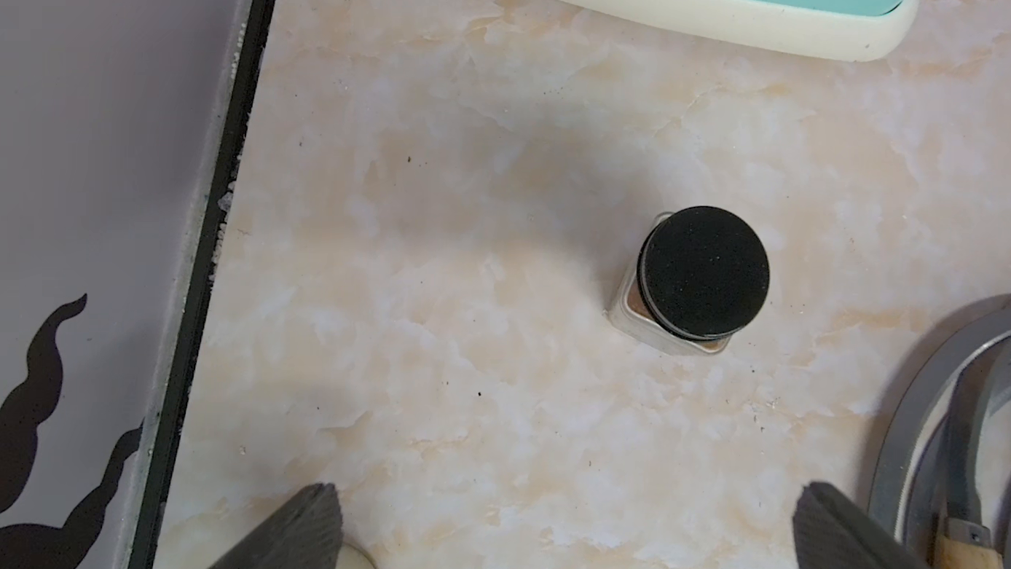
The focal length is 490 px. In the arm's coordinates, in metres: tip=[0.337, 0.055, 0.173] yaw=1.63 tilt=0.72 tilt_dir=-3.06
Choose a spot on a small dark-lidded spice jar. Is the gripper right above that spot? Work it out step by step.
Small dark-lidded spice jar: pixel (699, 274)
Where the gripper would land: (569, 426)
Error right in the image ≈ 0.045 m
Error up in the image ≈ 0.053 m
Image right, in the arm's axes = (cos(yaw), sin(yaw)) = (cos(1.63), sin(1.63)) = (-0.059, 0.998)
Image up, in the arm's axes = (-sin(yaw), cos(yaw)) = (-0.998, -0.059)
Move = error right × image right + error up × image up = 0.045 × (-0.059, 0.998) + 0.053 × (-0.998, -0.059) = (-0.056, 0.042) m
Goal = tip + move = (0.337, 0.055) + (-0.056, 0.042) = (0.281, 0.097) m
Length of the move = √((-0.056)² + 0.042²) = 0.070 m
Lined up (within 0.02 m)? 0.070 ≥ 0.02, so no
